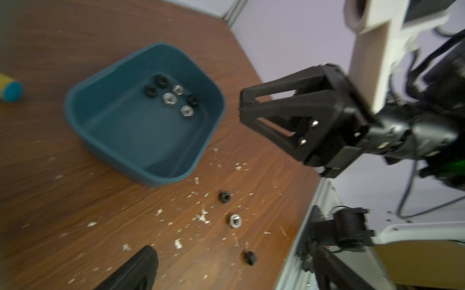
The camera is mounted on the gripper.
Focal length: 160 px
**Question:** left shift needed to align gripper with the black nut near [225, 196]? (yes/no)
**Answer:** Yes

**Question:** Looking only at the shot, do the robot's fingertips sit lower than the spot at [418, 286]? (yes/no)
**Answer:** No

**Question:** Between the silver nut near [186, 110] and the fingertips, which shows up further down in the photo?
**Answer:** The fingertips

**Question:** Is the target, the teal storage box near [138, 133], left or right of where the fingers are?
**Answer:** Left

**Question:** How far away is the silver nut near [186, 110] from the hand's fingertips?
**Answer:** About 31.1 centimetres

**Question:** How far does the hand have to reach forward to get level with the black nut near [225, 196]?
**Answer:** About 20.2 centimetres

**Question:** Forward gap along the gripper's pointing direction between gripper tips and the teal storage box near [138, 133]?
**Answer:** About 20.0 centimetres

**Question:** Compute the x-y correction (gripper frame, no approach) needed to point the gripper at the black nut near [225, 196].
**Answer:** 1.5 centimetres left / 13.0 centimetres down

